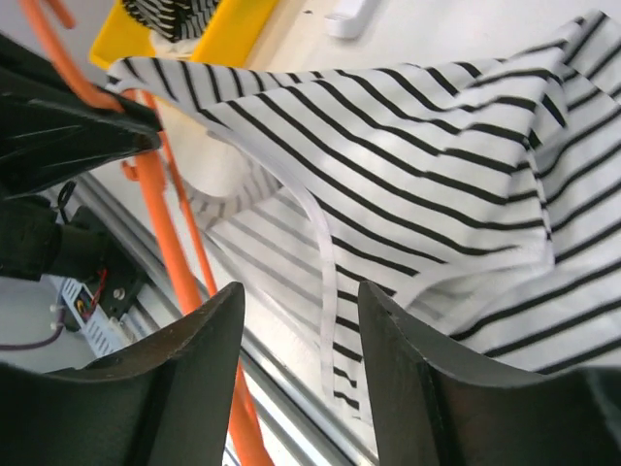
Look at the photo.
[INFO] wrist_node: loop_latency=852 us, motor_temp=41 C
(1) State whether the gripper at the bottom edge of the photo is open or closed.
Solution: Open
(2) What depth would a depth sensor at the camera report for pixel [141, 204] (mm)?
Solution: 482 millimetres
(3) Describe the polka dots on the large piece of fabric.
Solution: The large piece of fabric has dark stripes on white, not polka dots.
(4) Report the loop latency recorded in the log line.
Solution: 852 us
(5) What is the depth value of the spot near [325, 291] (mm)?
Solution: 278 millimetres
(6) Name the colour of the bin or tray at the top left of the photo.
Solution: Yellow
